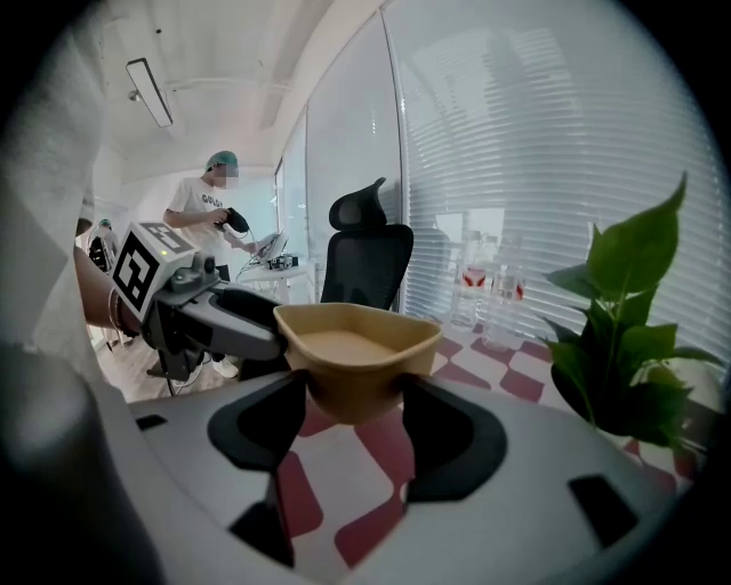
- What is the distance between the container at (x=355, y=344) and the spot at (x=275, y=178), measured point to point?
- 345.5 cm
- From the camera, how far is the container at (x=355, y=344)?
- 15.3 cm
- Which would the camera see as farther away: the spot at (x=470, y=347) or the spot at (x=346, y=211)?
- the spot at (x=346, y=211)
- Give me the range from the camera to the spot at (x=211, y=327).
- 11.1 cm
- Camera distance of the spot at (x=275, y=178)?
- 252.4 cm
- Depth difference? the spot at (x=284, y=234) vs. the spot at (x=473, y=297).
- 117.3 cm
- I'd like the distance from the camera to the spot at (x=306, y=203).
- 135.0 cm
